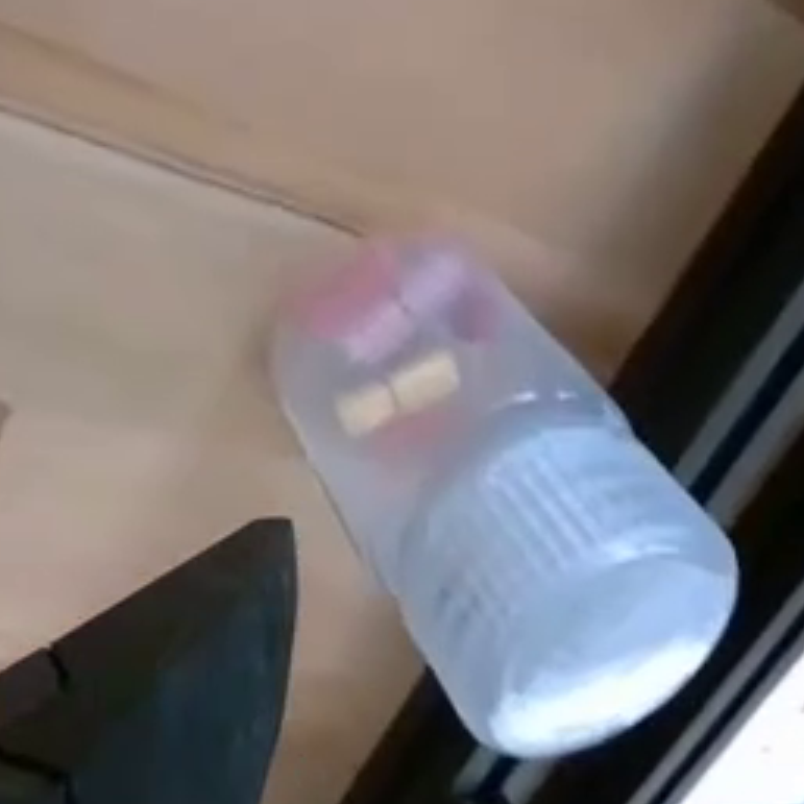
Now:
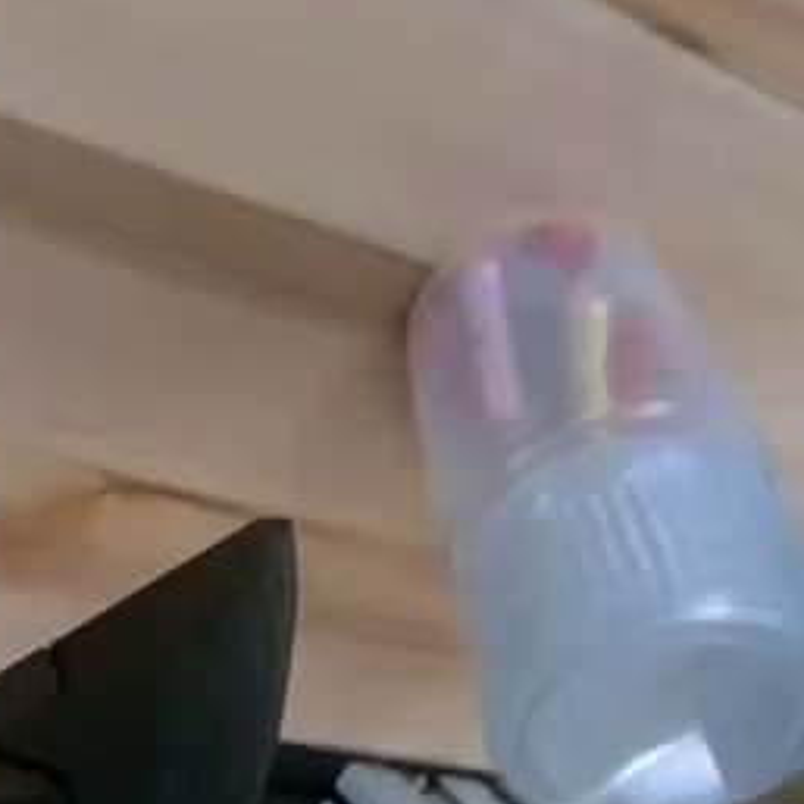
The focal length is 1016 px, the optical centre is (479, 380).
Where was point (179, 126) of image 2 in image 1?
out of view
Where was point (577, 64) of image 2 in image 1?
out of view
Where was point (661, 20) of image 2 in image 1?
out of view
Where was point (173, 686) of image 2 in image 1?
on the gripper
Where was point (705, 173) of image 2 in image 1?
out of view
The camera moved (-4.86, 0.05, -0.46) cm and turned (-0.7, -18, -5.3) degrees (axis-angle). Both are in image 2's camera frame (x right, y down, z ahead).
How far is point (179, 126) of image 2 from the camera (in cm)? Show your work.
Match in image 1: out of view, so can't triangulate
Depth by eye ~ 10.8 cm
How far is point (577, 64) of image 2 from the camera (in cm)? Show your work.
Match in image 1: out of view, so can't triangulate
Depth by eye ~ 11.1 cm
